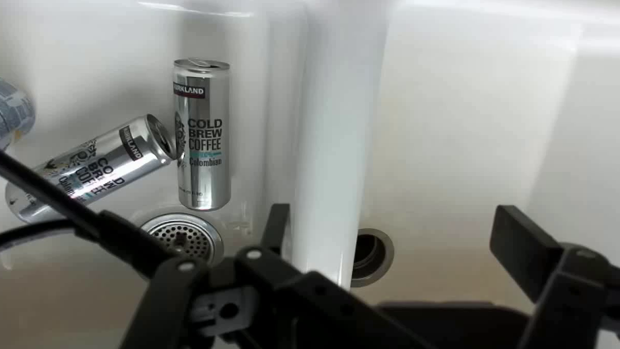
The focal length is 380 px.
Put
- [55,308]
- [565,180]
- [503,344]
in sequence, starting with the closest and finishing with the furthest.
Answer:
[503,344] < [55,308] < [565,180]

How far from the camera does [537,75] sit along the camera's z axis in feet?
1.743

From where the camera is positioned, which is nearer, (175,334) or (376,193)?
(175,334)

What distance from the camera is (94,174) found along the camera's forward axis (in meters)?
0.378

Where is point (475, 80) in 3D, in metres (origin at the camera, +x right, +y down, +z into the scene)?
(0.229, -0.130, 0.518)

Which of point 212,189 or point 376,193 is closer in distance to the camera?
point 212,189

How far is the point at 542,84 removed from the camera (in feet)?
1.760

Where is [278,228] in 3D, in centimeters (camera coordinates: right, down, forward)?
(-1.1, 1.9, 13.3)

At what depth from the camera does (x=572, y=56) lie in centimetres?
51.7

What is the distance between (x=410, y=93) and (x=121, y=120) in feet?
1.174

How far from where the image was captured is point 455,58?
50.1cm

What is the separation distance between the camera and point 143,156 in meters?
0.379

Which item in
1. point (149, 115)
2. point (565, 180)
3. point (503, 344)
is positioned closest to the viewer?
point (503, 344)

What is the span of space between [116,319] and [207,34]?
1.261 feet

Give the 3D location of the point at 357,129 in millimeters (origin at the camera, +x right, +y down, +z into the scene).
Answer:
(31, -29, 249)

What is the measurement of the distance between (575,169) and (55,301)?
2.397 feet

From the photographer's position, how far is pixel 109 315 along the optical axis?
19.73 inches

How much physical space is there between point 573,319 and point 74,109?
18.05 inches

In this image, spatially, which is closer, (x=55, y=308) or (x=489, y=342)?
(x=489, y=342)

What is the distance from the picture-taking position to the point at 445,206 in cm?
59.5

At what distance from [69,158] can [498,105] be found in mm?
539

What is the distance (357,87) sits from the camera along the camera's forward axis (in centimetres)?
23.6

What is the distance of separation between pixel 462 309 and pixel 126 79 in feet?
1.346
